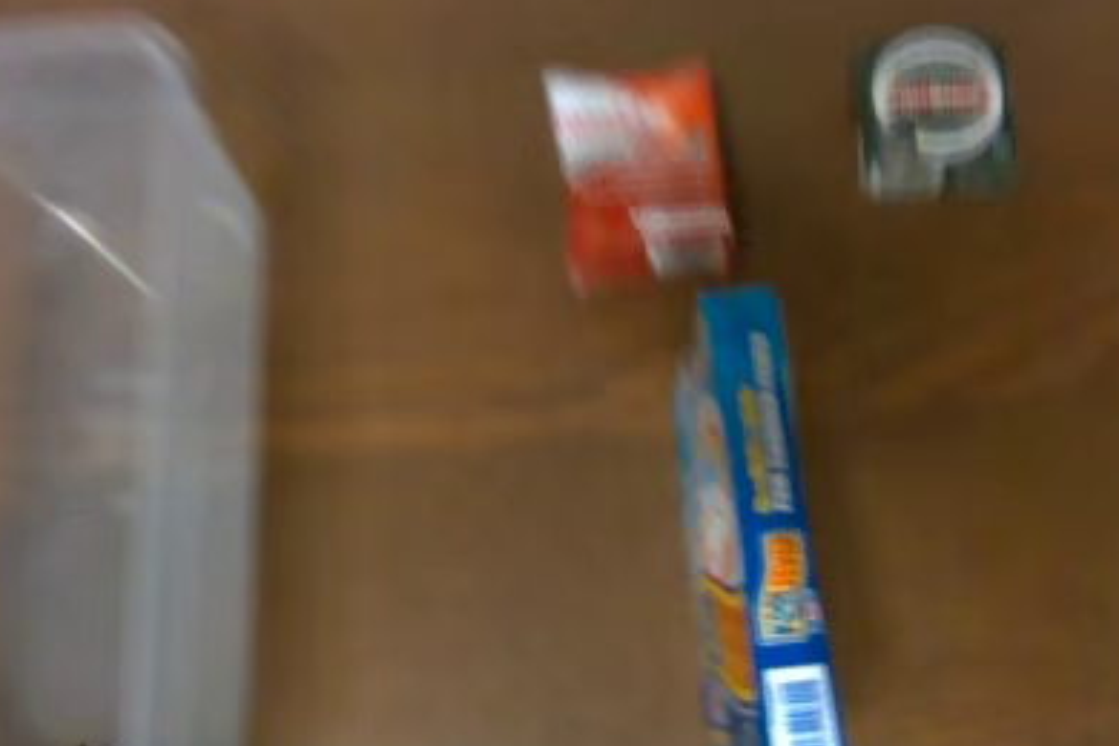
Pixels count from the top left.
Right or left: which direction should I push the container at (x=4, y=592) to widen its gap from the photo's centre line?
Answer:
left
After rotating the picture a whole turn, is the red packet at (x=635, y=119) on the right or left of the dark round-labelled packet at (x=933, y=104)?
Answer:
left
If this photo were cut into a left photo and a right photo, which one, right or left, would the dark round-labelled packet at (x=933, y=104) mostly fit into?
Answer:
right
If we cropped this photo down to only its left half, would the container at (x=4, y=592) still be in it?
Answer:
yes
